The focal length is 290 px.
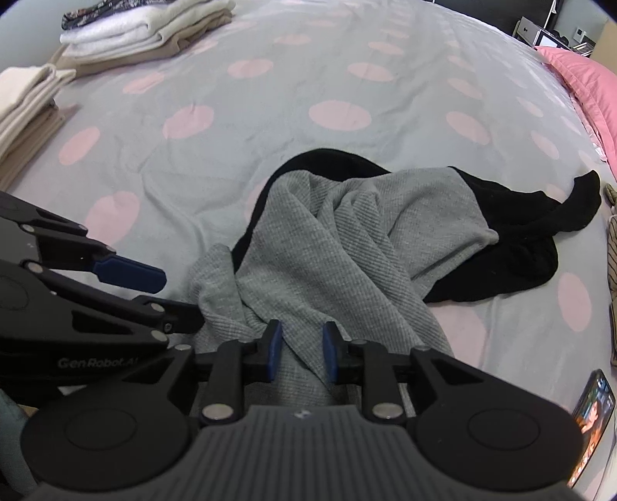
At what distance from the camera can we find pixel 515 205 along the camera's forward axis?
21.9 cm

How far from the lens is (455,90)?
1.238 feet

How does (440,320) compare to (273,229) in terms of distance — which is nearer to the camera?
(273,229)

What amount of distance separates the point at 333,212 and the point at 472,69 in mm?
580

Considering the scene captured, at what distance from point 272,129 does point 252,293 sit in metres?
0.209

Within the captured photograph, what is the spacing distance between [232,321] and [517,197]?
273 millimetres

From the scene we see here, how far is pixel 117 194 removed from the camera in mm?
249

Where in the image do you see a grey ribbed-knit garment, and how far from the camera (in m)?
(347, 231), 0.173 m

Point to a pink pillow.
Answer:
(586, 84)

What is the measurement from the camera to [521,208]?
220mm

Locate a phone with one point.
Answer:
[592, 416]

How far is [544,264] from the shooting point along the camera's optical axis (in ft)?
0.674

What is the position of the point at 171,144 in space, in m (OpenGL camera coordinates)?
(-0.150, 0.129, -0.279)

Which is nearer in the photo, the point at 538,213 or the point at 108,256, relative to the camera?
the point at 108,256

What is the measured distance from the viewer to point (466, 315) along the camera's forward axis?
0.204 m

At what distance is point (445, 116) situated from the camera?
0.331m

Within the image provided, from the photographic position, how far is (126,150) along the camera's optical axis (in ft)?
0.908

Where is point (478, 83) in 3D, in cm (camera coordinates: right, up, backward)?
(33.8, 34.6, -41.2)

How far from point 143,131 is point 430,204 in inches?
13.01

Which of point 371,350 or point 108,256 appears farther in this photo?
point 108,256
